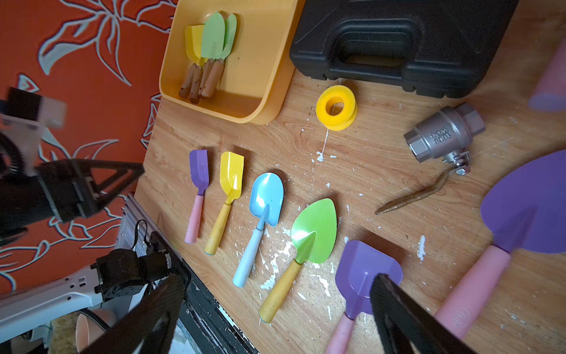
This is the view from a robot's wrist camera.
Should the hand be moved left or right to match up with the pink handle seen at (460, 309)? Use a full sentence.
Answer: The pink handle seen at (460, 309) is positioned to the gripper's right.
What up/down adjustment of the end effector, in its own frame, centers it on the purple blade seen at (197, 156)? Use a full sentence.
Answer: The TCP, moving up or down in the gripper's own frame to center on the purple blade seen at (197, 156), needs to go 9.0 centimeters down.
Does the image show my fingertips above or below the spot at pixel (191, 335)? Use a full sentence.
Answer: The fingertips appear above the spot at pixel (191, 335) in the image.
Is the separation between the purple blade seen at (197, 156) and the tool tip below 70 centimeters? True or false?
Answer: true
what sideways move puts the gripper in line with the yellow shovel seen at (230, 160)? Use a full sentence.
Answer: The lateral move that lines the hand up with the yellow shovel seen at (230, 160) is 9.8 centimeters left.
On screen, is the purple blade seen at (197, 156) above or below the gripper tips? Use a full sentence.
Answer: The purple blade seen at (197, 156) appears above the gripper tips in the frame.
